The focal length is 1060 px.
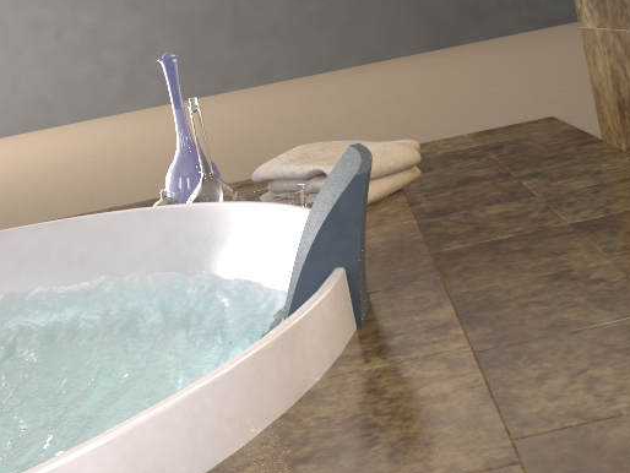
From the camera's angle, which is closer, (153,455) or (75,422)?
(153,455)

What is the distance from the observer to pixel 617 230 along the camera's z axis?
2199 mm

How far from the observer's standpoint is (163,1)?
9.43 m

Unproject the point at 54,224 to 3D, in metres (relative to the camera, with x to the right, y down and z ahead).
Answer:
(-0.59, -0.03, 2.52)

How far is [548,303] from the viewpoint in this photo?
1854mm

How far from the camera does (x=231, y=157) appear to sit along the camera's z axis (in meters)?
4.80

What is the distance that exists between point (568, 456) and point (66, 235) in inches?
58.7

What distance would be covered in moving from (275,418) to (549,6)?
8.71m

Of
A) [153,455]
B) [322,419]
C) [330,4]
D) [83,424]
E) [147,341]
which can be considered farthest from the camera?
[330,4]

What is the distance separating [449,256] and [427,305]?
748 millimetres

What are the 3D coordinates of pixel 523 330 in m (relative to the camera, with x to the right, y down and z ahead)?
(0.33, 0.15, 1.75)

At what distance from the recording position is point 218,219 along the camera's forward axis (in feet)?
7.43

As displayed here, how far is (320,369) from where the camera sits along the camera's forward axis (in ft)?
4.51

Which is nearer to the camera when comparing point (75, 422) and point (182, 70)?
point (75, 422)

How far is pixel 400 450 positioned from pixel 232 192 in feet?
4.50

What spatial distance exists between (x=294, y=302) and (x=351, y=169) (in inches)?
9.5

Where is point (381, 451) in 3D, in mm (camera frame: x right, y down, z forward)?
(68, 207, 1126)

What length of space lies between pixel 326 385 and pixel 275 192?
1112mm

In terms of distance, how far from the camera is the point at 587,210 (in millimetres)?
2426

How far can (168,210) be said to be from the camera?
93.9 inches

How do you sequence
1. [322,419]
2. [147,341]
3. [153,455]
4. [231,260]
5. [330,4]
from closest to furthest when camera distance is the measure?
[153,455] < [322,419] < [147,341] < [231,260] < [330,4]

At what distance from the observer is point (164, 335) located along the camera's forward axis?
1837 millimetres

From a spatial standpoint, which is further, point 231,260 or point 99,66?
point 99,66
